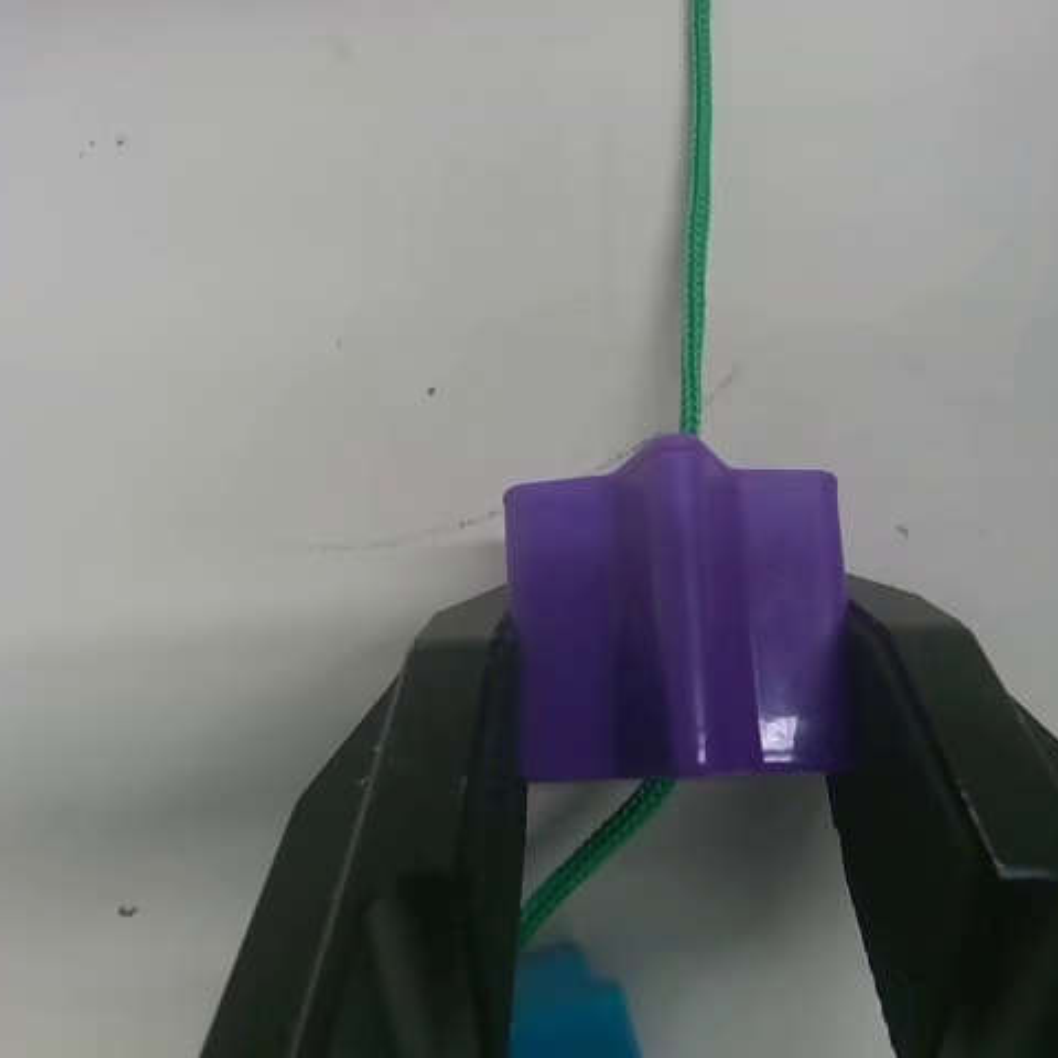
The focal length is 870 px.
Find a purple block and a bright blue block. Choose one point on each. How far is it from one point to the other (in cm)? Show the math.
Purple block: at (677, 607), depth ~ 7.6 cm
Bright blue block: at (571, 1017), depth ~ 8.5 cm
Difference across the image ~ 4.3 cm
Depth difference = 8.5 - 7.6 = 0.9 cm
Straight-line distance = sqrt(difference across the image**2 + depth difference**2) = sqrt(4.3**2 + 0.9**2) = 4.4 cm
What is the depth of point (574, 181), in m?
0.12
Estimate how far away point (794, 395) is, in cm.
10.8
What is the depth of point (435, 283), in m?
0.11
